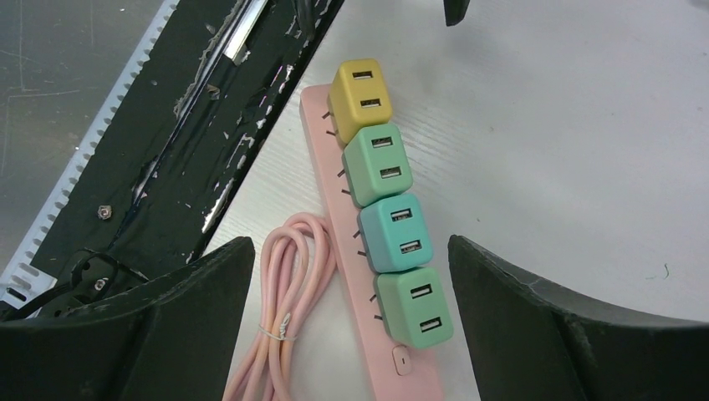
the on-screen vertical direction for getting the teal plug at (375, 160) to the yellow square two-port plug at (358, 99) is up
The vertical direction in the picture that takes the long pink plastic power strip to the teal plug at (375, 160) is up.
